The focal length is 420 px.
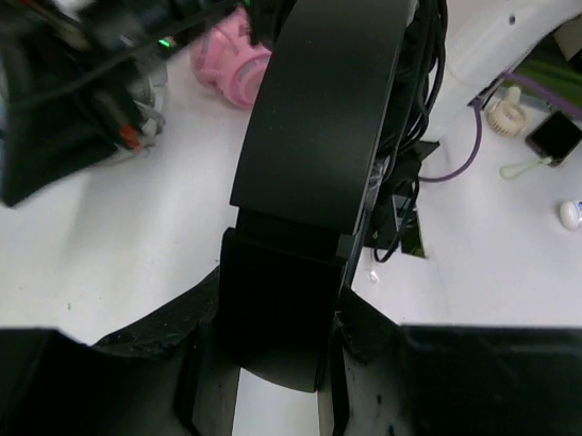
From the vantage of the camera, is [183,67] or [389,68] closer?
[389,68]

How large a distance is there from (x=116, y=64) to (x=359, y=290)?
0.376 metres

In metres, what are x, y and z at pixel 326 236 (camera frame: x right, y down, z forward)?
(0.006, 0.003, 0.075)

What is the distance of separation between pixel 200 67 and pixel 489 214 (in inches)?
19.49

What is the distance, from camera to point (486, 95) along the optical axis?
0.769 meters

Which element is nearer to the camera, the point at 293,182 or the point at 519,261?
the point at 293,182

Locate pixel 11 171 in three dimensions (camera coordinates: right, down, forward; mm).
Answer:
(-173, -29, 258)

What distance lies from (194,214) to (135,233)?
7.1 centimetres

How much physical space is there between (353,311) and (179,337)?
38 millimetres

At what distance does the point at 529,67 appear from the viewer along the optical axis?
2745 mm

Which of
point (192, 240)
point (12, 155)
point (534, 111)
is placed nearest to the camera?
point (12, 155)

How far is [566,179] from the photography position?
774 mm

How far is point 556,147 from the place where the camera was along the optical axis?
79.6 centimetres

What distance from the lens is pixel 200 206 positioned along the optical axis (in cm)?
51.4

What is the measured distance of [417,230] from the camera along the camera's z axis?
600 mm

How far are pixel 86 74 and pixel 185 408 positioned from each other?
227 mm

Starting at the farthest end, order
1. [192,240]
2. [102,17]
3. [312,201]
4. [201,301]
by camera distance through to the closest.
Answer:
[192,240], [102,17], [201,301], [312,201]

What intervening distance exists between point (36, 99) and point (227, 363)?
21.1cm

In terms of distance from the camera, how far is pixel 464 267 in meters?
0.592

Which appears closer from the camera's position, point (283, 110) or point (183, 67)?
point (283, 110)

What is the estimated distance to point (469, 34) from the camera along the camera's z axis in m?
0.384

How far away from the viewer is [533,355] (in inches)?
1.29

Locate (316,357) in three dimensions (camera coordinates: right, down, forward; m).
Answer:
(0.005, 0.029, 0.086)
